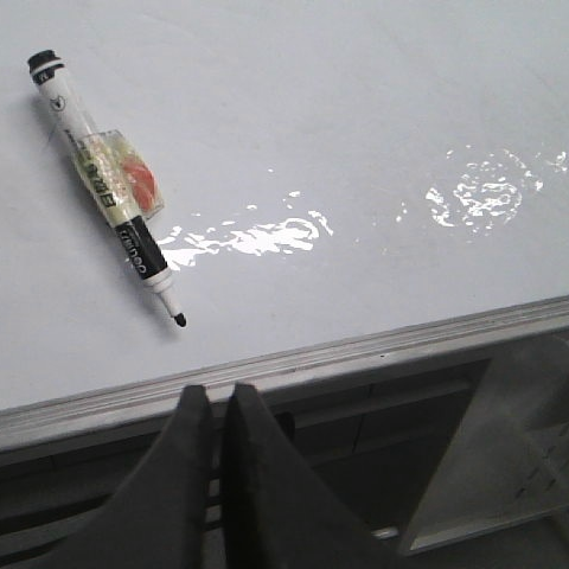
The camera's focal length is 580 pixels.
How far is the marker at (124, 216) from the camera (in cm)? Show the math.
Physical size ~ 13.3 cm
Edge pixels: (36, 55), (184, 325)
Apparent size = sqrt((184 - 36)**2 + (325 - 55)**2) = 308 px
Distance from the camera = focal length * physical size / apparent size = 580 * 13.3 / 308 = 25.0 cm
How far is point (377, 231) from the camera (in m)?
0.312
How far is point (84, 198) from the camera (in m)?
0.278
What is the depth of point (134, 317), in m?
0.286
